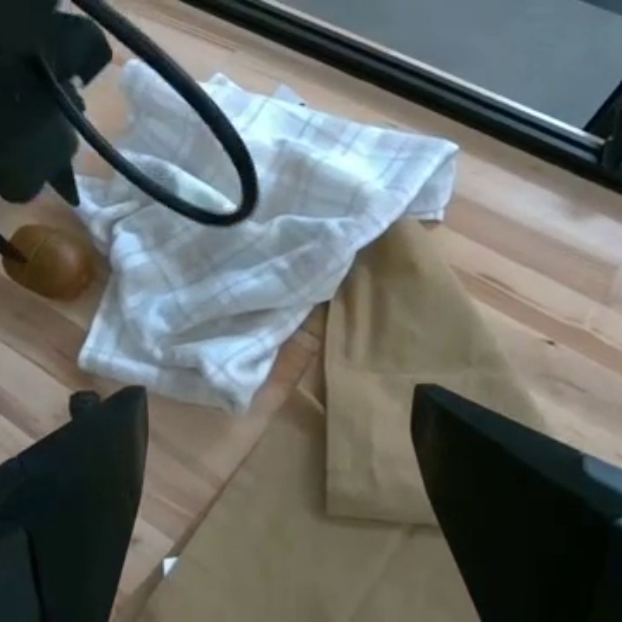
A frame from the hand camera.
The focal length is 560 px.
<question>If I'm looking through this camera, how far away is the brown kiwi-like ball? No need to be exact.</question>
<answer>~415 mm</answer>
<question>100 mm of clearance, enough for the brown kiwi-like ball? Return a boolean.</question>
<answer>true</answer>
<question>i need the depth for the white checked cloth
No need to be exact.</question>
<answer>~402 mm</answer>
